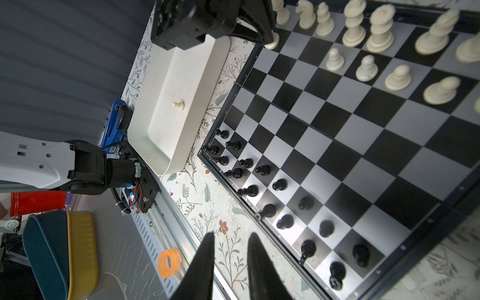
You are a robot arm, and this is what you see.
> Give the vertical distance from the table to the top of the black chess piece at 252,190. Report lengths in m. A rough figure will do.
0.05
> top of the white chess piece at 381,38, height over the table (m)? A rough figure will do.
0.06
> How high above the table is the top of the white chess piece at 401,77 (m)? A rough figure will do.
0.04
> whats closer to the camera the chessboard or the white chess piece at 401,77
white chess piece
